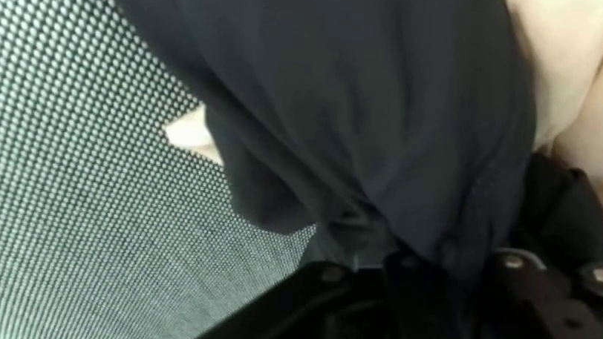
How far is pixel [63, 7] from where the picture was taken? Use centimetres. 13.8
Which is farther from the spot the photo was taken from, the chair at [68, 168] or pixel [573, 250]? chair at [68, 168]
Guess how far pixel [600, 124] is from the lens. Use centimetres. 15.3
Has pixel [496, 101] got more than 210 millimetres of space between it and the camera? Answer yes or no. no
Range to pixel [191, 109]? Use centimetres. 16.1
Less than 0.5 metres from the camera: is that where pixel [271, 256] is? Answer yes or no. yes
